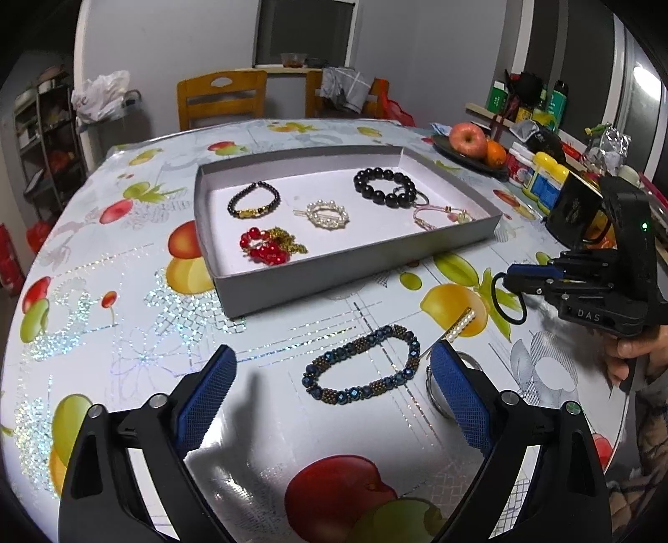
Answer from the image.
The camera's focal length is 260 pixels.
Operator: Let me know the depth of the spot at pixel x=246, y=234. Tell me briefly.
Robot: I'd estimate 0.20 m.
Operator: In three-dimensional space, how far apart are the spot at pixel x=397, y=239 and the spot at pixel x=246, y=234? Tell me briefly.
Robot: Roughly 0.12 m.
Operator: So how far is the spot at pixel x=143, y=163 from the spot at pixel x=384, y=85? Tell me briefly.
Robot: That's roughly 1.17 m.
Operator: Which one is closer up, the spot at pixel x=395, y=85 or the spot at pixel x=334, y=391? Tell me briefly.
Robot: The nearer one is the spot at pixel x=334, y=391.
